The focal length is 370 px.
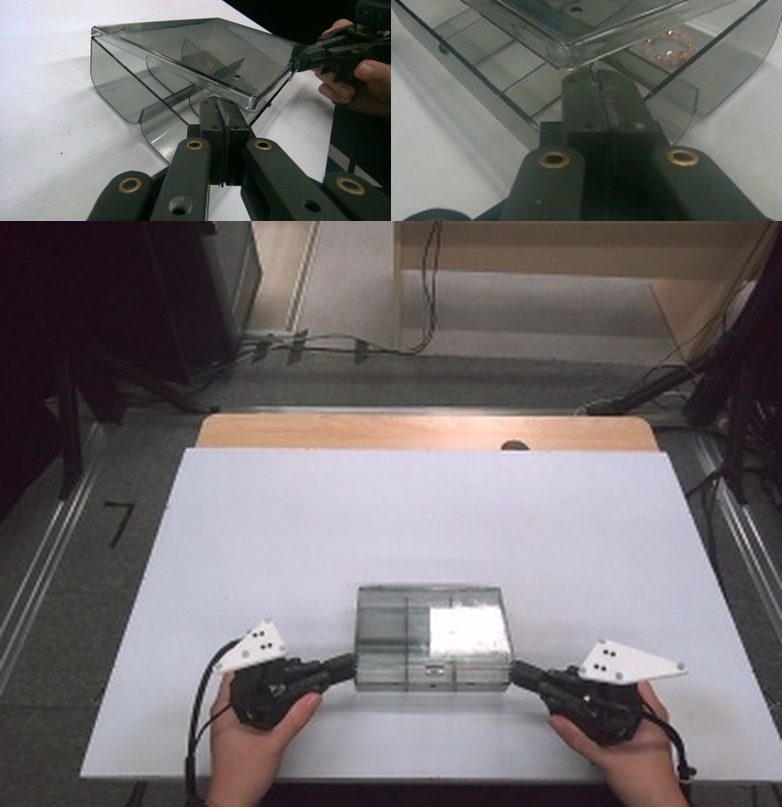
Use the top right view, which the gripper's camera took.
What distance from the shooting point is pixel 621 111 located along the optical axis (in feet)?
0.292

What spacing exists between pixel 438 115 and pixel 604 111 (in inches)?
5.28

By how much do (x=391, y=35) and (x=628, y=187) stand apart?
23.4 cm

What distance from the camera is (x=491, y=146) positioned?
0.175 meters

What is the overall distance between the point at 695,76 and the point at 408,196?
132 mm

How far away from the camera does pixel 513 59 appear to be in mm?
213

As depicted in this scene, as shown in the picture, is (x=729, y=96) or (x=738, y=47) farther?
(x=729, y=96)

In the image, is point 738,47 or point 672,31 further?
point 672,31

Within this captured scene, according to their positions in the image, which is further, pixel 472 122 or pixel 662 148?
pixel 472 122

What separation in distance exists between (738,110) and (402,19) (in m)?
0.186

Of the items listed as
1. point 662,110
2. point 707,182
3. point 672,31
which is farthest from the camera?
point 672,31

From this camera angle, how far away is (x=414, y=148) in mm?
182

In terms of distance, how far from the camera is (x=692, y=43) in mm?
199

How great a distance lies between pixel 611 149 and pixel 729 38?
8.4 centimetres

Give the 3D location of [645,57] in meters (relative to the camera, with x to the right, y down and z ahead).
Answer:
(0.031, -0.028, 0.197)

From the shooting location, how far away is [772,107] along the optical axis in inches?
6.59

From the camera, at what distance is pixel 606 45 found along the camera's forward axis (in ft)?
0.385

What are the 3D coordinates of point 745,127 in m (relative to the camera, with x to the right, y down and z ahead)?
(0.068, 0.007, 0.162)

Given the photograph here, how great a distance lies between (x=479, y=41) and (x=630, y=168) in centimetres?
17.1

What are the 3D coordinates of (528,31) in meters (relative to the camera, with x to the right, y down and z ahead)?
(-0.019, -0.026, 0.124)

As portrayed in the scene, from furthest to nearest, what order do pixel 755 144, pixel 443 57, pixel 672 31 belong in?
1. pixel 672 31
2. pixel 443 57
3. pixel 755 144

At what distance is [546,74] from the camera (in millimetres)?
200

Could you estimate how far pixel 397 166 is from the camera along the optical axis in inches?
6.91
